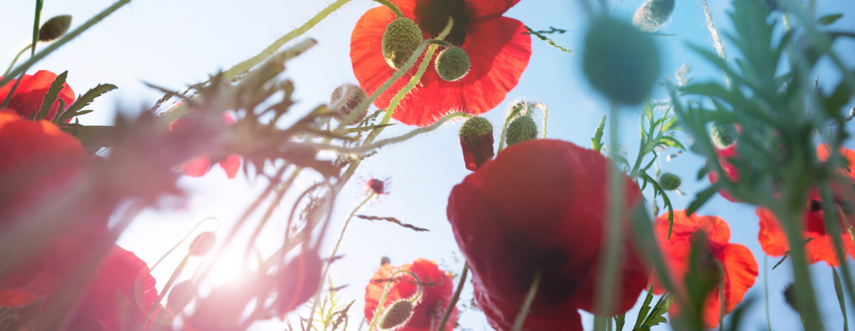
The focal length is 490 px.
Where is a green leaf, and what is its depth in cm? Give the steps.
Location: (84, 102)
Edge pixels: (54, 122), (111, 84)
Apparent span = √((111 − 54)² + (122 − 84)²) = 69 px
Real span ≈ 3.0 cm
Distance from the camera = focal length × real span / apparent span = 490 × 3.0 / 69 = 21.3 cm
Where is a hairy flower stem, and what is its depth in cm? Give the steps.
Location: (611, 225)
Edge pixels: (606, 315), (616, 105)
Apparent span = √((616 − 606)² + (315 − 105)²) = 210 px
Real span ≈ 4.8 cm
Distance from the camera = focal length × real span / apparent span = 490 × 4.8 / 210 = 11.2 cm
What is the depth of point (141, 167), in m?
0.139
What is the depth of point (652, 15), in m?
0.247
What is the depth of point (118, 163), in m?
0.134
